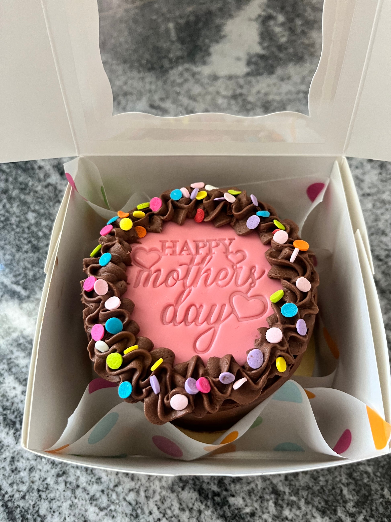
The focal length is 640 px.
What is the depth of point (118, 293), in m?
0.291
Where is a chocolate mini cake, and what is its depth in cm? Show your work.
Location: (198, 306)
Endpoints: (146, 416), (252, 195)
Size in pixels = √((252 - 146)² + (416 - 195)²) = 245 px
Real size ≈ 11.2 cm
Depth = focal length × real size / size in pixels = 640 × 11.2 / 245 = 29.3 cm
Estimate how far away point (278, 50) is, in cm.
30.9
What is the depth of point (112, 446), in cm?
29.2
